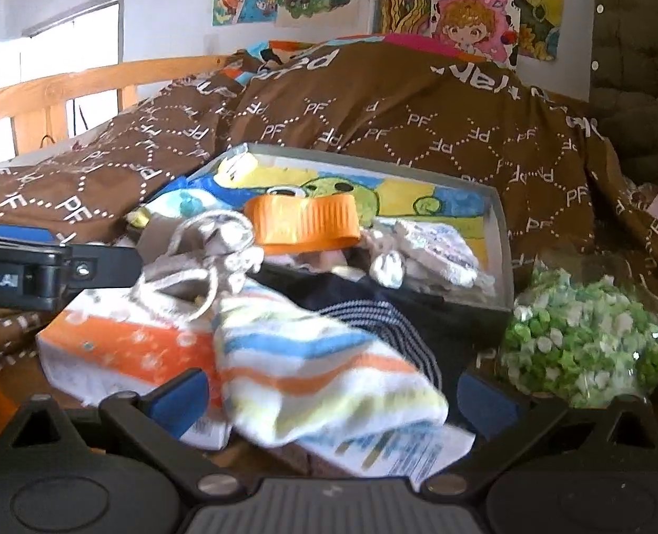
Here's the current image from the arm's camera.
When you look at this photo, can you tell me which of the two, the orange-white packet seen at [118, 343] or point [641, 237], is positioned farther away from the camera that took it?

Point [641, 237]

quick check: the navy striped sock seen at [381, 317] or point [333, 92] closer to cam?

The navy striped sock seen at [381, 317]

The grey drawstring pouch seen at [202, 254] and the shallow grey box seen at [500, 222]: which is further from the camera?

The shallow grey box

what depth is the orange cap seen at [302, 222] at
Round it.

13in

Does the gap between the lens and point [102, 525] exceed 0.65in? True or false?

True

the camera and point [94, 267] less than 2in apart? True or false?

False

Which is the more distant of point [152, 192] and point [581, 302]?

Point [152, 192]

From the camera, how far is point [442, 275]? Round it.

11in

